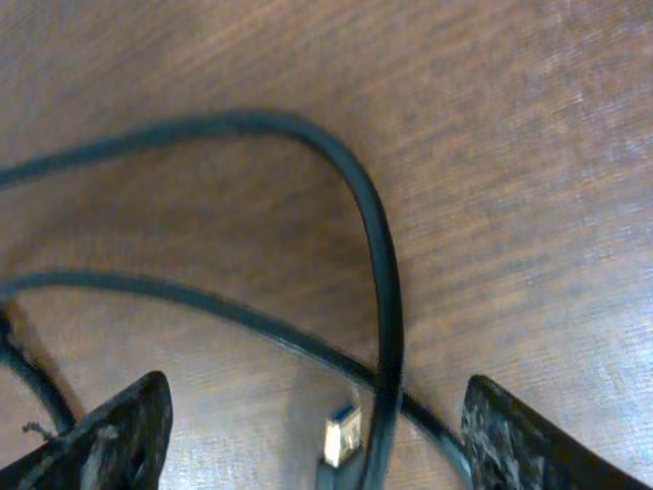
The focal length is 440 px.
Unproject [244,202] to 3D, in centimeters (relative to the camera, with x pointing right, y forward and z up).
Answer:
(-2.4, 12.9, 1.3)

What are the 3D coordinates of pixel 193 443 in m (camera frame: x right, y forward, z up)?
(-0.044, 0.145, -0.066)

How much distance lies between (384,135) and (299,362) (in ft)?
0.228

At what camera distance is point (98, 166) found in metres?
0.139

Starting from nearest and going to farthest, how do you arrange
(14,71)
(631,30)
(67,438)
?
1. (67,438)
2. (631,30)
3. (14,71)

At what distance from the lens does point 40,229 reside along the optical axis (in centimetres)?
14.9

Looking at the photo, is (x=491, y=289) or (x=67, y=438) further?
(x=491, y=289)

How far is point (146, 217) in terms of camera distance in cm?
13.8

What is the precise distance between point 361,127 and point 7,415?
0.558 feet

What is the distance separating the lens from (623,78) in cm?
10.1

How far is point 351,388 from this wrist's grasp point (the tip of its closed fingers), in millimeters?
36

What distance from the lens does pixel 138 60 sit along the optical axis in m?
0.131

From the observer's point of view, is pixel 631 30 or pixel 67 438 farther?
pixel 631 30

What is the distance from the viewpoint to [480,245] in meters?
0.114

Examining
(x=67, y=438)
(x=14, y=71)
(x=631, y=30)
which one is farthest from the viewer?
(x=14, y=71)

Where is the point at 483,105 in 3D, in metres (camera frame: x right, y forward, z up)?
(0.039, 0.109, 0.034)

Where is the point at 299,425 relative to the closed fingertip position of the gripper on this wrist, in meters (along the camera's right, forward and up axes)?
(-0.006, 0.040, -0.021)

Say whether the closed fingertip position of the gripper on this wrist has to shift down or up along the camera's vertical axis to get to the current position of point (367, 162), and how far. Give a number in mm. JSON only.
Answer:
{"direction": "up", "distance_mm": 56}

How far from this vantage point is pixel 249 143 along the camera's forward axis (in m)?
0.126

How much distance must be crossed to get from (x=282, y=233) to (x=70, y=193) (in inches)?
2.96

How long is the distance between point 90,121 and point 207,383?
0.091 m

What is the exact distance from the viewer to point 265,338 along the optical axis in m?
0.133

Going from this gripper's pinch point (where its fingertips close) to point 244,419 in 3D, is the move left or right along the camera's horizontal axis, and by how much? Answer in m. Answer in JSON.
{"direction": "left", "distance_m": 0.024}

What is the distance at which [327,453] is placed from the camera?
0.132 metres

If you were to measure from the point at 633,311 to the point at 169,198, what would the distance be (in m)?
0.129

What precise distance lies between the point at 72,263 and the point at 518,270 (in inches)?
5.48
